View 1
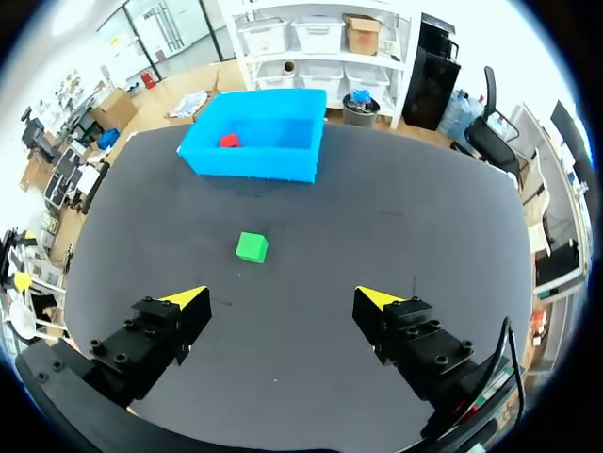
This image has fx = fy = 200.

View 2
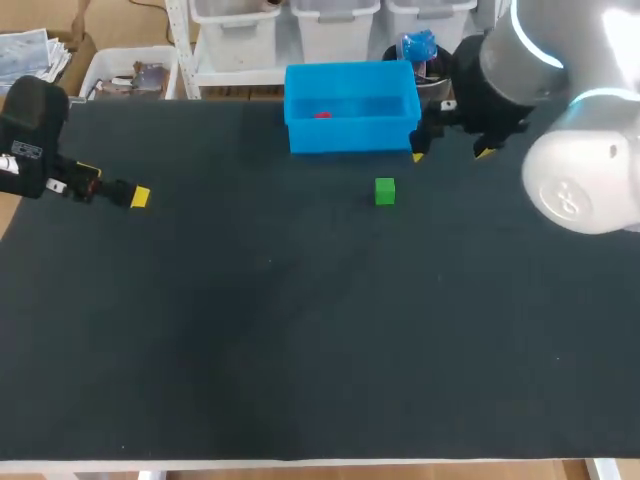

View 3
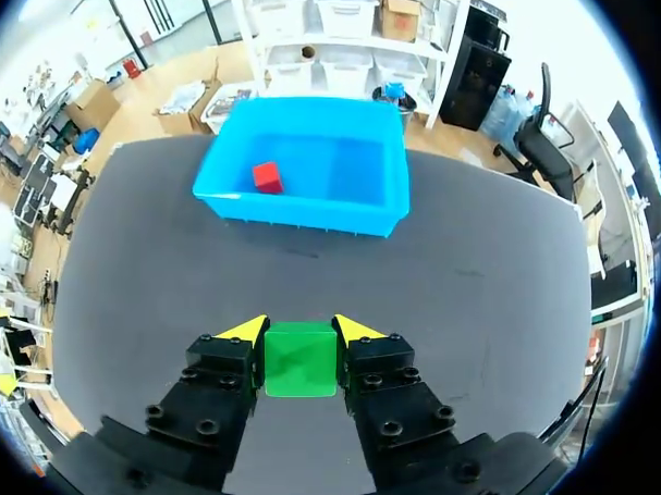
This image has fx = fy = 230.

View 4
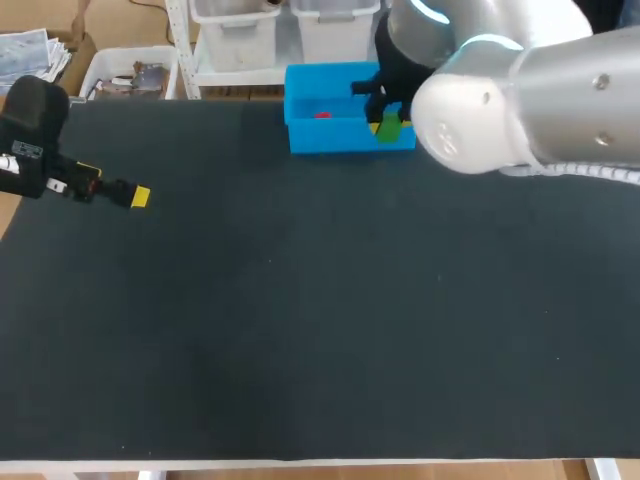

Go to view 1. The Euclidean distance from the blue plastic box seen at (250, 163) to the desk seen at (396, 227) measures twenty-three centimetres.
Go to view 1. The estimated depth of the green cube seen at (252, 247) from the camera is twenty-three centimetres.
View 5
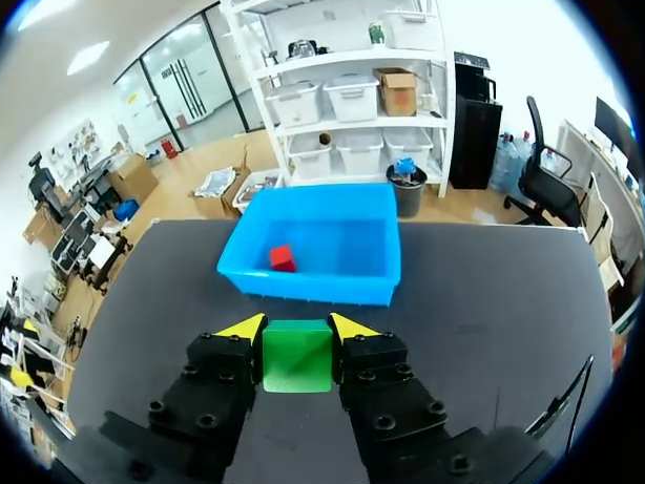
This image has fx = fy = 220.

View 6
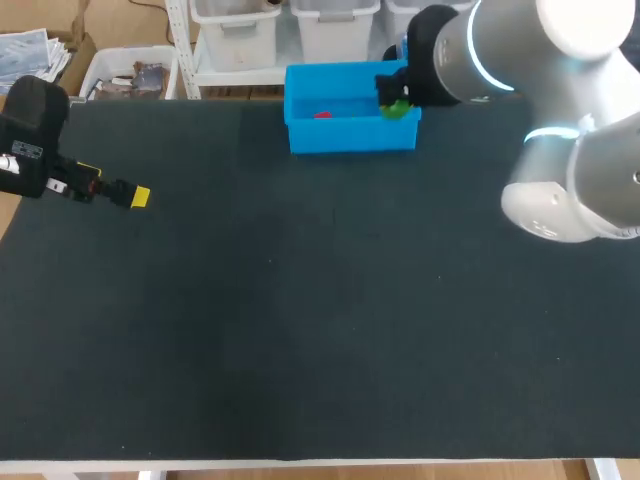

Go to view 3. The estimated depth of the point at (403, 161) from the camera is twenty-two centimetres.
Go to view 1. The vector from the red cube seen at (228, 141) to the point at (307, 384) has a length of thirty-nine centimetres.
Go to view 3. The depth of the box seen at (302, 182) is twenty-nine centimetres.
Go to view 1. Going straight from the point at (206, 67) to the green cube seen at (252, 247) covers three hundred fifty-six centimetres.
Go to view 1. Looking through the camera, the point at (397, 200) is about twenty-seven centimetres away.
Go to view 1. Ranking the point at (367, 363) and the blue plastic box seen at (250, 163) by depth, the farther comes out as the blue plastic box seen at (250, 163).
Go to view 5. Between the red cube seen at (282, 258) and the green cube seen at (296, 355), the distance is twenty-three centimetres.
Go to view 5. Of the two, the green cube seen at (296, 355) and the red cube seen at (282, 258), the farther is the red cube.
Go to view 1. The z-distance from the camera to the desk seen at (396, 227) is twenty-five centimetres.
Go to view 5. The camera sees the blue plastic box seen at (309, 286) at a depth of twenty-five centimetres.
